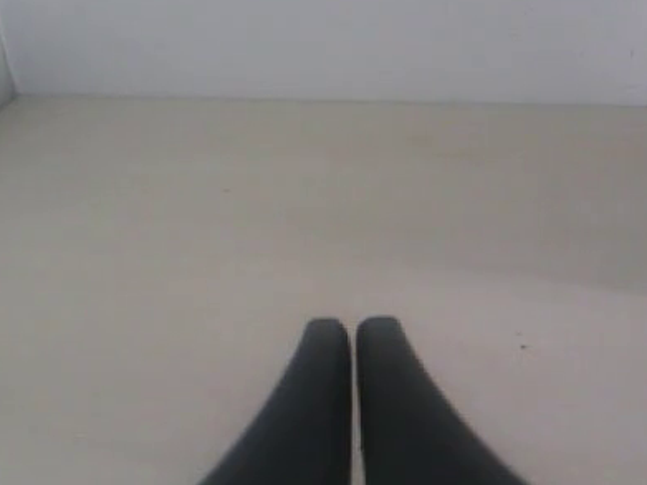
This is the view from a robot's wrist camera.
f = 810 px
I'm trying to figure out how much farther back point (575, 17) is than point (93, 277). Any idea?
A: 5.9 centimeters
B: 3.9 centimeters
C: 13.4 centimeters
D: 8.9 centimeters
C
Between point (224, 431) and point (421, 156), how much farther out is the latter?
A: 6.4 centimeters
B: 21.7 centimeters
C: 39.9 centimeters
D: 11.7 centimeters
B
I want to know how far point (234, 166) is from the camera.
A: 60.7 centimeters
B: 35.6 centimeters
A
